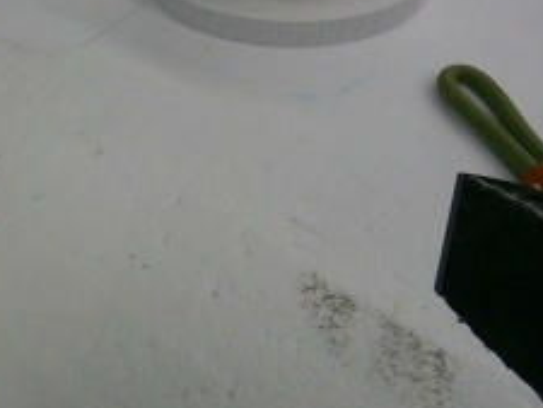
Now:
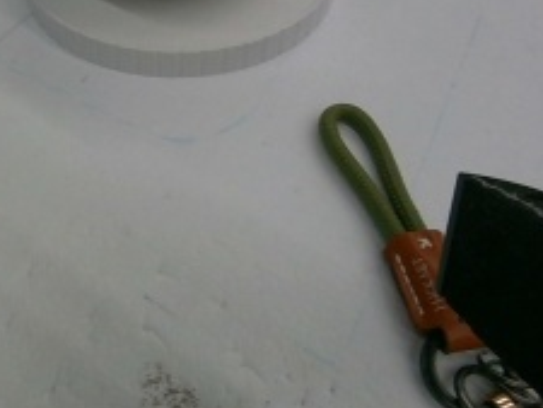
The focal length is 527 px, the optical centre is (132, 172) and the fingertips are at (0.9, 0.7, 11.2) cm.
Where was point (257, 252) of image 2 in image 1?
[392, 185]
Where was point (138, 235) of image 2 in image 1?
[277, 171]
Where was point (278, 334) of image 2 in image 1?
[425, 252]
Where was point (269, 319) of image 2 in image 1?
[413, 240]
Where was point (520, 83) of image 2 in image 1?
out of view
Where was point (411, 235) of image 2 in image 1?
out of view
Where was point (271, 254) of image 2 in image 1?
[407, 187]
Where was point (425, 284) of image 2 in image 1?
out of view
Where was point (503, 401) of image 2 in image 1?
out of view
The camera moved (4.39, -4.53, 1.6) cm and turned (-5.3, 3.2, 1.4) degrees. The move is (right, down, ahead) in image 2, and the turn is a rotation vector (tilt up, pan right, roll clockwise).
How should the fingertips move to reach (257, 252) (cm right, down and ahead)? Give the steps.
Same point in image 1: (392, 185)
Lens distortion: small
Without the rotation = (392, 185) rotated by (5.3, -3.2, -1.4) degrees = (357, 131)
Shift in y = 131 - 252 = -121 px
Pixels from centre = 131 - 172 = -41 px
Depth = (focal length * move down - pixels from centre * move ahead) / shift = (527 * (-4.53) - (-41) * 1.6) / (-121) = (-2387.31 - (-65.6)) / (-121) = -2321.71 / (-121) = 19.2 cm
Right of the camera = (x - centre x) * depth / focal length = (257 - 132) * 19.2 / 527 = 4.6 cm
Down from the camera = (y - centre y) * depth / focal length = (252 - 172) * 19.2 / 527 = 2.9 cm
Offset = (right, down, depth) - fingertips = (4.6, 2.9, 19.2) - (0.9, 0.7, 11.2) = (3.7, 2.2, 8.0) cm
Between the fingers? no
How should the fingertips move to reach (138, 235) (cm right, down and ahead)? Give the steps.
Same point in image 1: (277, 171)
Lens distortion: small
Without the rotation = (277, 171) rotated by (5.3, -3.2, -1.4) degrees = (246, 119)
Shift in y = 119 - 235 = -116 px
Pixels from centre = 119 - 172 = -53 px
Depth = (focal length * move down - pixels from centre * move ahead) / shift = (527 * (-4.53) - (-53) * 1.6) / (-116) = (-2387.31 - (-84.8)) / (-116) = -2302.51 / (-116) = 19.8 cm
Right of the camera = (x - centre x) * depth / focal length = (138 - 132) * 19.8 / 527 = 0.2 cm
Down from the camera = (y - centre y) * depth / focal length = (235 - 172) * 19.8 / 527 = 2.4 cm
Offset = (right, down, depth) - fingertips = (0.2, 2.4, 19.8) - (0.9, 0.7, 11.2) = (-0.7, 1.7, 8.6) cm
Between the fingers? no
